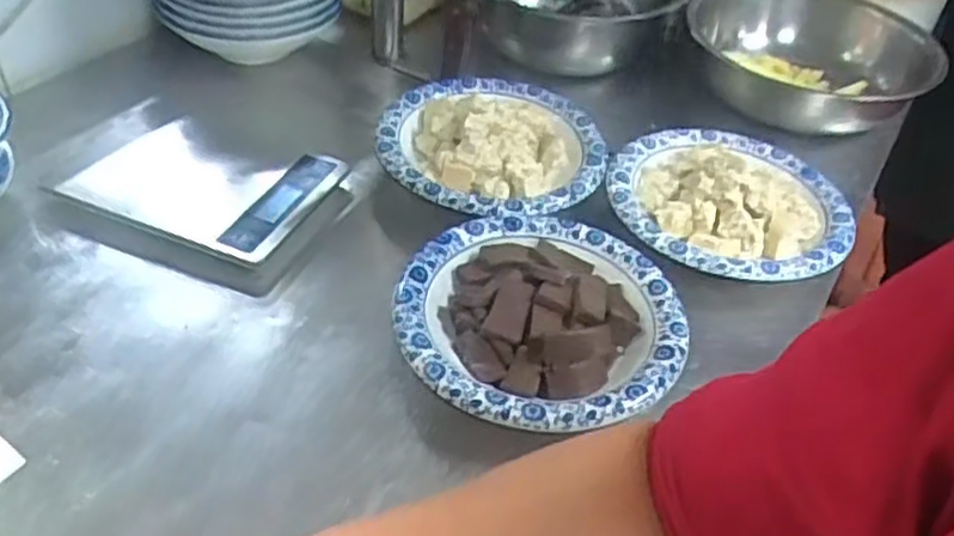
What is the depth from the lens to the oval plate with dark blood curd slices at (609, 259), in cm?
63.0
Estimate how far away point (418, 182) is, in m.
0.756
